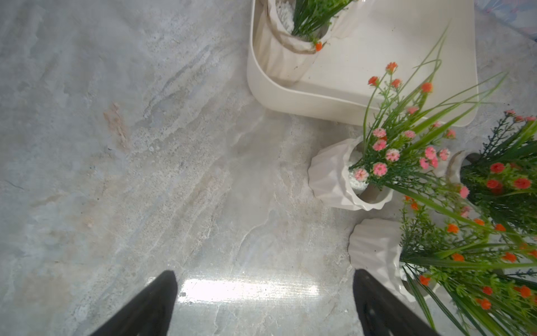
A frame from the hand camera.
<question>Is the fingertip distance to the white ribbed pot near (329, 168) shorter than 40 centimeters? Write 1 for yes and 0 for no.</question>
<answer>1</answer>
